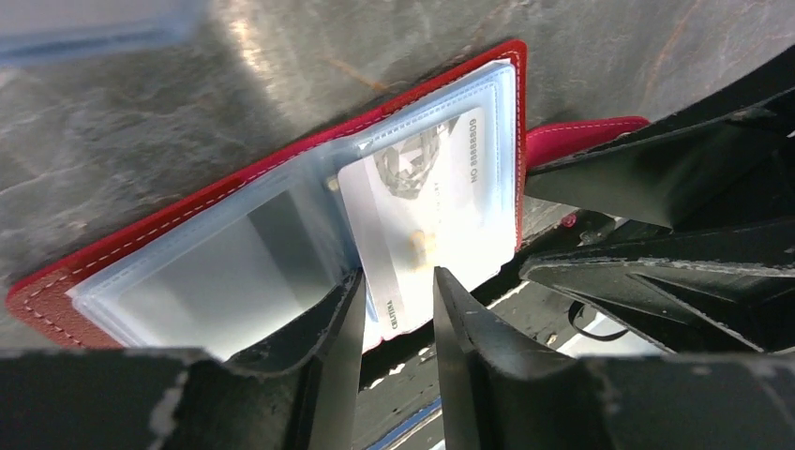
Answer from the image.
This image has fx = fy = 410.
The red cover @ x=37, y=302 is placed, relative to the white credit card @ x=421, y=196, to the left in this shot.
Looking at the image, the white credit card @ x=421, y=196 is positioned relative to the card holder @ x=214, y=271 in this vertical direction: up.
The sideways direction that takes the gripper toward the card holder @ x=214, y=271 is left.
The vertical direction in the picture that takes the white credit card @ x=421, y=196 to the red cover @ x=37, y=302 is down.
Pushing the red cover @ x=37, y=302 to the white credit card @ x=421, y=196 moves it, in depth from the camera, farther
